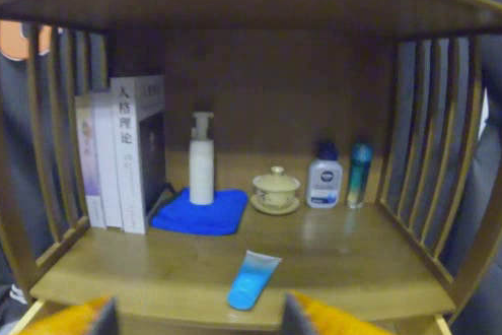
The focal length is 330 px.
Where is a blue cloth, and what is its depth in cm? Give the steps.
Pixel: (213, 219)
Endpoints: (159, 210), (243, 213)
Size in the image = sqrt((243 - 159)^2 + (213 - 210)^2) = 84 px
Physical size ≈ 14.2 cm
Depth = focal length * physical size / size in the image = 330 * 14.2 / 84 = 55.8 cm
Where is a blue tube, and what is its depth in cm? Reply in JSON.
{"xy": [259, 265], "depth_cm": 39.6}
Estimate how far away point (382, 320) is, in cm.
29.0
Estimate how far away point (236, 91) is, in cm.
57.2
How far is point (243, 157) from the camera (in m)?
0.61
